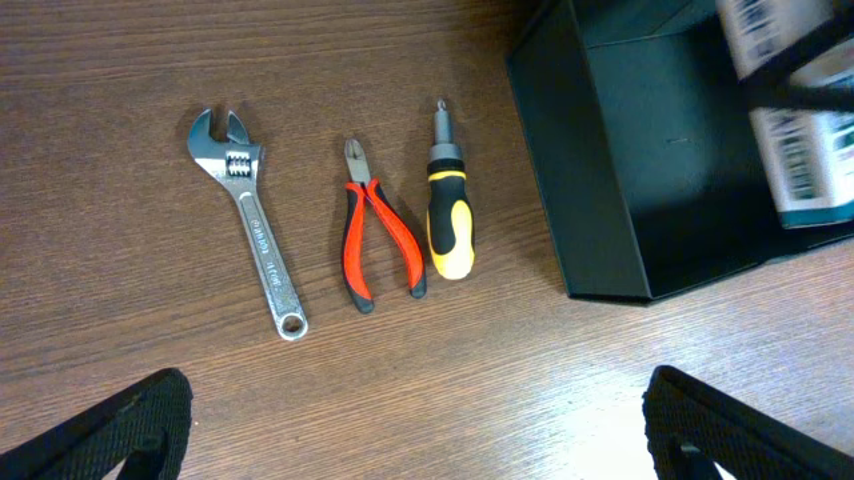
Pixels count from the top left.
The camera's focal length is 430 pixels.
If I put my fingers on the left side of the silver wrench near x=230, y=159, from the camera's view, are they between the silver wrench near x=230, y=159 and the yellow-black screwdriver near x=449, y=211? No.
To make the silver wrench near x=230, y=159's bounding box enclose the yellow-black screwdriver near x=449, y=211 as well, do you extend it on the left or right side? Right.
